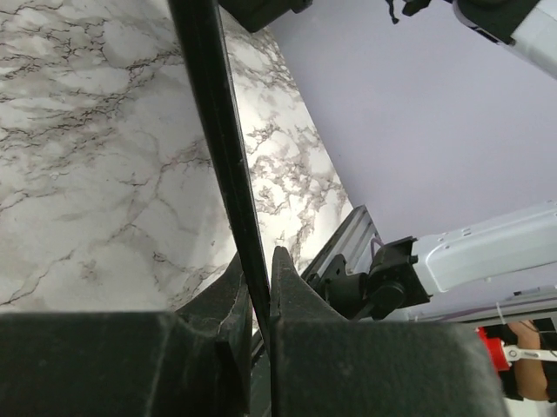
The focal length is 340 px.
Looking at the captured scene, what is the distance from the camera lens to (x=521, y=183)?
24.15 inches

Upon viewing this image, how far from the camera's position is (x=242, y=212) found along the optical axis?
8.8 centimetres

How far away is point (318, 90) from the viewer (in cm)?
69.9

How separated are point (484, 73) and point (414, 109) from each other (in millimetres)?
123

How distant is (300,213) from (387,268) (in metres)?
0.165

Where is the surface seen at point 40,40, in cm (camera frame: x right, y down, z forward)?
(-19.4, -13.9, 27.2)

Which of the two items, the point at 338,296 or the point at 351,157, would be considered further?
the point at 351,157

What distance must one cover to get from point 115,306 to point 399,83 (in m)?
0.603

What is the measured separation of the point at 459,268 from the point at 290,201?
24.2 centimetres

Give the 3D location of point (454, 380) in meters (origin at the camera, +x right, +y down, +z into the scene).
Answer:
(0.016, 0.016, 0.032)

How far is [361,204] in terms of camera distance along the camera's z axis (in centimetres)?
74.9

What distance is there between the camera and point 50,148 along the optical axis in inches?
9.87

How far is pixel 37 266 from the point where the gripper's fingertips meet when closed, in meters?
0.170

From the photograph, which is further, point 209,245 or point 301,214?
point 301,214

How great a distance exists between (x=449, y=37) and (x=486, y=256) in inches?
16.22

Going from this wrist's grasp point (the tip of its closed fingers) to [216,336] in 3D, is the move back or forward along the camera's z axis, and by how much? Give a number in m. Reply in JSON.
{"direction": "back", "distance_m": 0.099}

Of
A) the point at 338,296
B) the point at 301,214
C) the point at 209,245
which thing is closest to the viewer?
the point at 209,245

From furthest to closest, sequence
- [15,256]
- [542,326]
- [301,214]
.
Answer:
[542,326] → [301,214] → [15,256]

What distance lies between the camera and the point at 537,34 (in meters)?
0.276

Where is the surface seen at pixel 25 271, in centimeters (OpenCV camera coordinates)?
(-16.3, 3.8, 21.5)

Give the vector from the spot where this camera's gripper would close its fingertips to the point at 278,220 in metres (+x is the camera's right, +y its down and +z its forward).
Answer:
(0.004, -0.008, 0.325)

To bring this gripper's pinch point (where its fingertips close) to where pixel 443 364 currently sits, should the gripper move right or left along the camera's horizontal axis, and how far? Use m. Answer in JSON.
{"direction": "right", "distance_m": 0.022}

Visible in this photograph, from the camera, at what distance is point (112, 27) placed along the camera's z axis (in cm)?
33.8

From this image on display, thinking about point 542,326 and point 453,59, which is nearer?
point 453,59

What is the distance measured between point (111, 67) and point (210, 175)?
0.142 meters

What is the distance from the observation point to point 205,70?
0.065m

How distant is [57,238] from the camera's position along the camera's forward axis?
23.6cm
